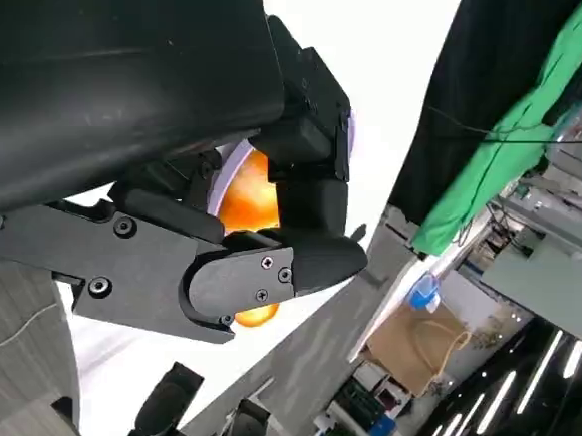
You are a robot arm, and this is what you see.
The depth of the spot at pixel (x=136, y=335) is 38.4 centimetres.
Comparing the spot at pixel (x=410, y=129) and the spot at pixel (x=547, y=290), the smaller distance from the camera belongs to the spot at pixel (x=410, y=129).
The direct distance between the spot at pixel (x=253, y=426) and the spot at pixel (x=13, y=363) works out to 129.2 centimetres.
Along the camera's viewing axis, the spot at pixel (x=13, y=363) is 120.7 centimetres out.
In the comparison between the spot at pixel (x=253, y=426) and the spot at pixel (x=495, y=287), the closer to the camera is the spot at pixel (x=253, y=426).
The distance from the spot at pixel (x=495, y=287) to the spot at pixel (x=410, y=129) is 80.2 centimetres.
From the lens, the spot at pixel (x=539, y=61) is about 63.3 centimetres away.
